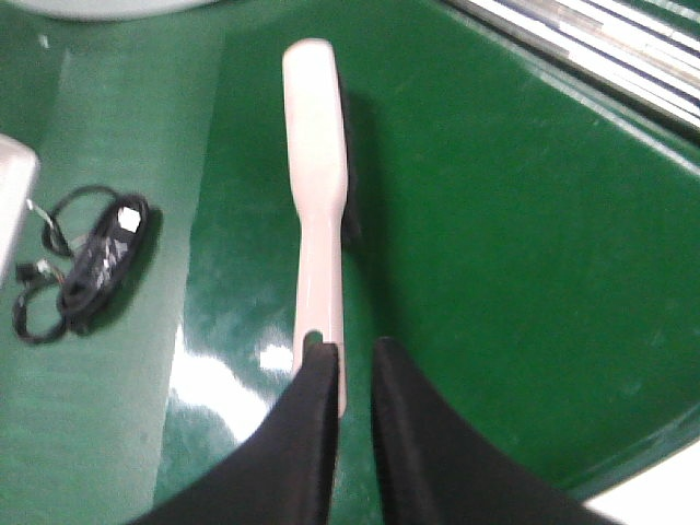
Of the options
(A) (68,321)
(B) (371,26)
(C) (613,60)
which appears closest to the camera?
(A) (68,321)

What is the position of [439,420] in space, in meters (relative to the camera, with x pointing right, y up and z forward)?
(0.014, -0.027, 0.084)

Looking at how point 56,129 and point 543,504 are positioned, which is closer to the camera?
point 543,504

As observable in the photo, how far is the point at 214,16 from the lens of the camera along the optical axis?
1.655ft

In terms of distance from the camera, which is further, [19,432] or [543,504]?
[19,432]

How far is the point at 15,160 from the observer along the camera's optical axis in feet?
1.504

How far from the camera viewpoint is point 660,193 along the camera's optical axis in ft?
1.140

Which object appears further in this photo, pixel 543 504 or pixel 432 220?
pixel 432 220

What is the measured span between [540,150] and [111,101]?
1.188 ft

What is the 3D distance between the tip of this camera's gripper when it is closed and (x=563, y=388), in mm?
225

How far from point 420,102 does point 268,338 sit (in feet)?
0.697

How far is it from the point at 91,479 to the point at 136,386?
5.8 centimetres

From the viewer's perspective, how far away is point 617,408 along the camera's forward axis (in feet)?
0.968

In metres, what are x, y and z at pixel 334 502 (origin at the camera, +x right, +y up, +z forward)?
(-0.009, -0.143, 0.300)

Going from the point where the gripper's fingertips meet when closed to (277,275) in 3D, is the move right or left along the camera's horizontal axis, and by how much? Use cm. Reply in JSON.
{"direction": "left", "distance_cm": 5.0}

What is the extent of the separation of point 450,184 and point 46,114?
364 mm

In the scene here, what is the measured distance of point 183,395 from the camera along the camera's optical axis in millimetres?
343

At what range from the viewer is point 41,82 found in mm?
506

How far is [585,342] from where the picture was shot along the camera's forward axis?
1.029 ft

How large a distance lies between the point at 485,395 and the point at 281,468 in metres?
0.262

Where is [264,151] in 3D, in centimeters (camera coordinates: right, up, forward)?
(-6.7, 7.2, 42.2)

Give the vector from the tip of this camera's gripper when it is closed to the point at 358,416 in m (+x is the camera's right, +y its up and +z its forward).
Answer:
(0.004, -0.072, 0.198)

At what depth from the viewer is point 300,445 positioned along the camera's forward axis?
0.076 metres

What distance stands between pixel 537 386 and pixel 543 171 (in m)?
0.147

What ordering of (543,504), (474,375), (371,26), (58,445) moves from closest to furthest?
(543,504) → (474,375) → (58,445) → (371,26)

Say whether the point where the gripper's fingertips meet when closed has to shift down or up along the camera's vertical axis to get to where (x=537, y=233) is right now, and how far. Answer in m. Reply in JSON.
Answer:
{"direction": "up", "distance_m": 0.037}

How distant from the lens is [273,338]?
0.349 metres
